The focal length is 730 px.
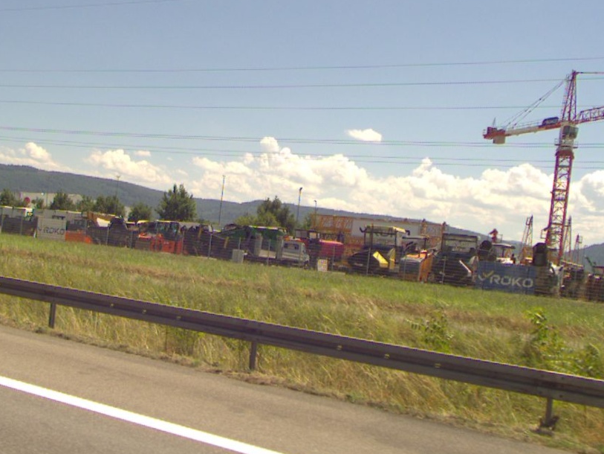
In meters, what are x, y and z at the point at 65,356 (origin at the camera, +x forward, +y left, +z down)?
(9.53, 3.20, 1.68)

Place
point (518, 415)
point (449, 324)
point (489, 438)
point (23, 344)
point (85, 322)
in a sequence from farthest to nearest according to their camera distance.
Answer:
point (85, 322) > point (449, 324) > point (518, 415) > point (23, 344) > point (489, 438)

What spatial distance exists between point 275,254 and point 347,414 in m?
49.1

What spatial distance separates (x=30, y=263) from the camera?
1832cm

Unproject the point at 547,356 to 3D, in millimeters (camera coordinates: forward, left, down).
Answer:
(11027, -3492, 1804)

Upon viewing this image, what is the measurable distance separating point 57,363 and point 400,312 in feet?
32.8

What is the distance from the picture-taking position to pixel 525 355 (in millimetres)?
12845

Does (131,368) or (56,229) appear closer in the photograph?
(131,368)

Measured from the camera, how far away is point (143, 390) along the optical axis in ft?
26.4

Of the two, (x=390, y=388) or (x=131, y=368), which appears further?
(x=390, y=388)

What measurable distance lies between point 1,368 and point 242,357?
17.3ft

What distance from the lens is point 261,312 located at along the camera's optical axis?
12.7 metres

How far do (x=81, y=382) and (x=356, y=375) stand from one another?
5520mm

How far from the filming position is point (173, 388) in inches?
331

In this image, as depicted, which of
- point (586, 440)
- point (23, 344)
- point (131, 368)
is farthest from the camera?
point (23, 344)

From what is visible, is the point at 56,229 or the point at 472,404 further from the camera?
the point at 56,229

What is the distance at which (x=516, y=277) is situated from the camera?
153 feet

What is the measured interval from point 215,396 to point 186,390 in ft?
1.19

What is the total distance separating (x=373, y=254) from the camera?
55.6 meters

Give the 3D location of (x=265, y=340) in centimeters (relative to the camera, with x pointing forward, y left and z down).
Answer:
(1048, 53, 157)

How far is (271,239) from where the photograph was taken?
63.7 meters

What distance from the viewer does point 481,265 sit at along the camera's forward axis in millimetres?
47420

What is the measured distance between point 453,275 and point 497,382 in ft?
149
